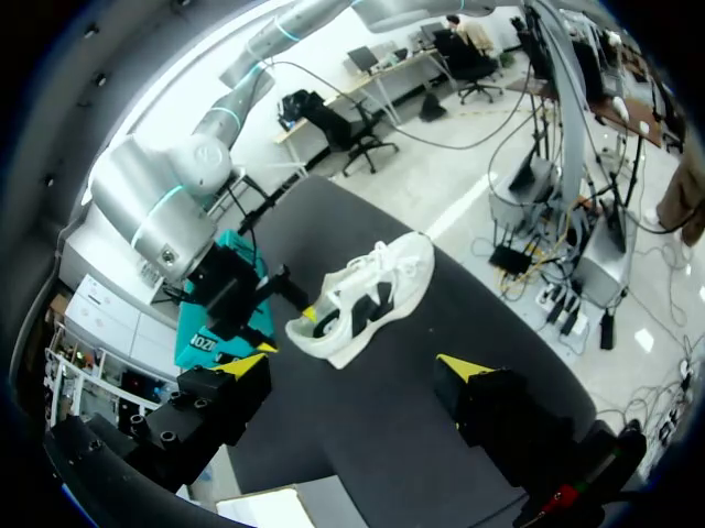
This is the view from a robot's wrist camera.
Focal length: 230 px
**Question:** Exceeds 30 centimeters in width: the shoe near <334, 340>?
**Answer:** no

